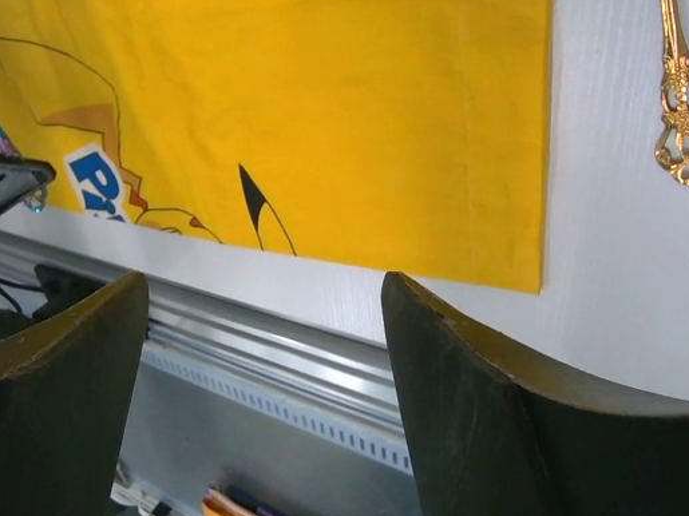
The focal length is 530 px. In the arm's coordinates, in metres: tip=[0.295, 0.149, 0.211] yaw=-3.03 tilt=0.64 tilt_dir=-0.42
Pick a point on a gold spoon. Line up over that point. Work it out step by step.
Gold spoon: at (676, 155)
Going straight down, the gripper lands at: (456, 84)
Gap right in the picture ≈ 0.110 m
Gap up in the picture ≈ -0.014 m
Picture right, in the arm's axes = (cos(yaw), sin(yaw)) = (cos(-3.03), sin(-3.03)) = (-0.994, -0.111)
Picture up, in the arm's axes = (-sin(yaw), cos(yaw)) = (0.111, -0.994)
Move = gap right * picture right + gap up * picture up = 0.110 * (-0.994, -0.111) + (-0.014) * (0.111, -0.994) = (-0.111, 0.002) m
Goal = tip + move = (0.295, 0.149) + (-0.111, 0.002) = (0.184, 0.151) m
Distance to move = sqrt((-0.111)^2 + 0.002^2) = 0.111 m
Already lined up (within 0.02 m)? 0.111 >= 0.02, so no
